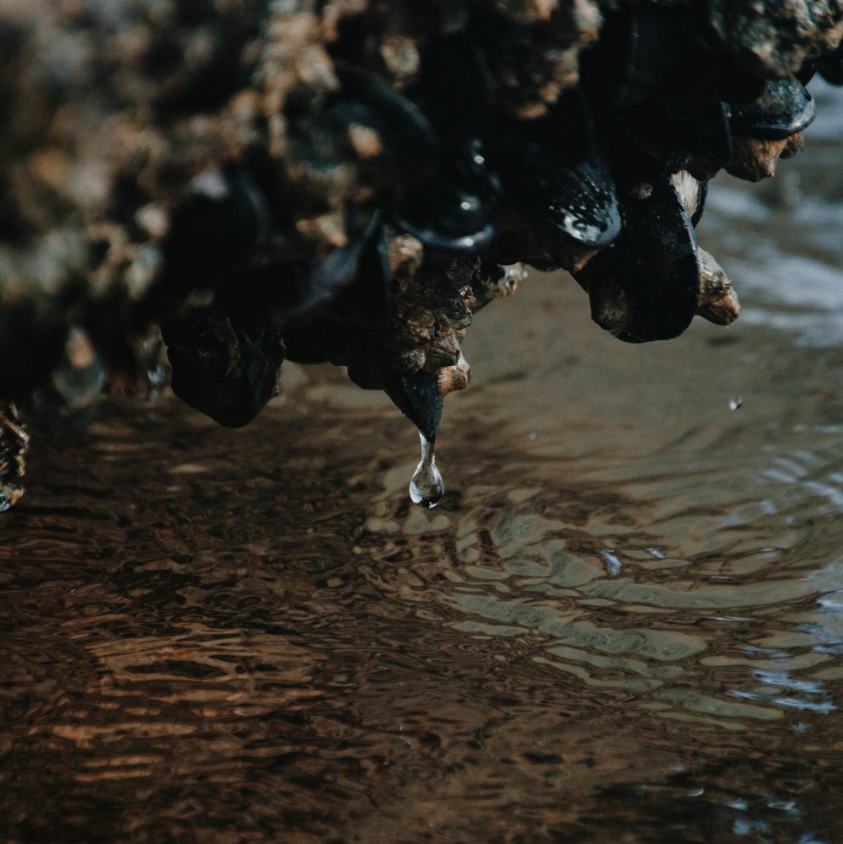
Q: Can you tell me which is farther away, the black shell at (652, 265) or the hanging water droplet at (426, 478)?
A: the hanging water droplet
